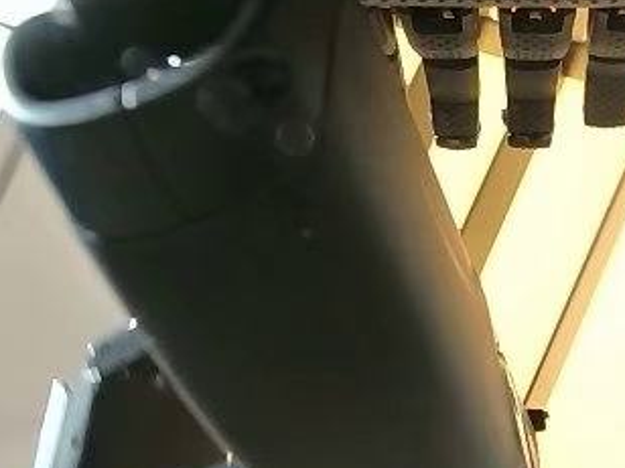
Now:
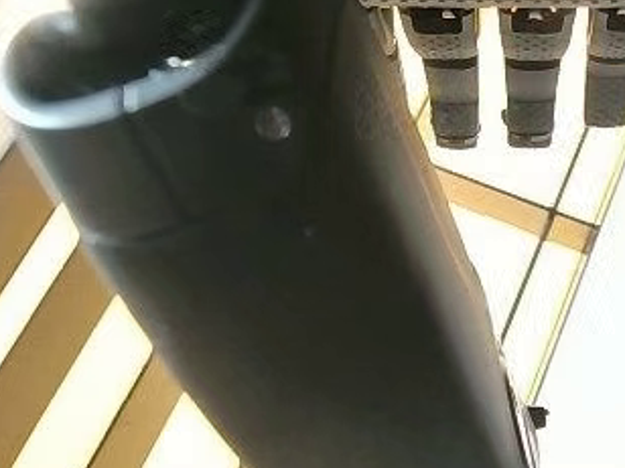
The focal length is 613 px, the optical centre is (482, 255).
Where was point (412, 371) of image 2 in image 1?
on the gripper
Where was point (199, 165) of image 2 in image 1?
on the gripper
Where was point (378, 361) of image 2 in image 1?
on the gripper
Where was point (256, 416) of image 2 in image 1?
on the gripper
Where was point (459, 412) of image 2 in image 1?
on the gripper
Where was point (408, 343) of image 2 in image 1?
on the gripper
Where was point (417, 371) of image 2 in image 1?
on the gripper
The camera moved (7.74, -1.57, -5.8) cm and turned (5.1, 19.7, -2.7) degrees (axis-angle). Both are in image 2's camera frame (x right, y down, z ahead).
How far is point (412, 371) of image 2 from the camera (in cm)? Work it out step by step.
Same point in image 1: it moves with the camera, so can't triangulate
Estimated depth ≈ 6.4 cm
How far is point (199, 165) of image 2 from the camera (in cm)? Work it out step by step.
Same point in image 1: it moves with the camera, so can't triangulate
Estimated depth ≈ 4.8 cm
